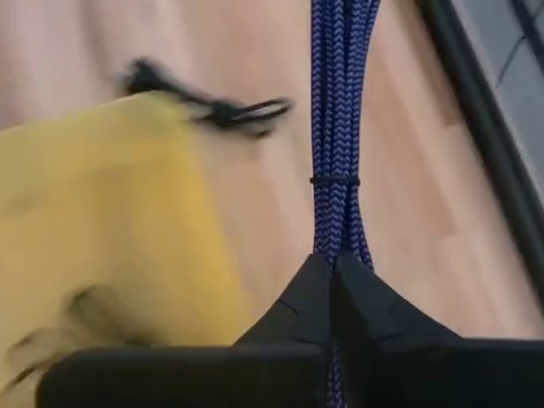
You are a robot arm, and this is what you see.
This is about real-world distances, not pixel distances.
> Estimate the distance that separates the spot at (x=105, y=183) and the spot at (x=170, y=144).
Approx. 4.8 cm.
> Need depth of the spot at (x=409, y=59) from the camera.
Approx. 28.0 cm.
> How distant is the spot at (x=43, y=118) from the spot at (x=7, y=270)?
Approx. 10.0 cm.
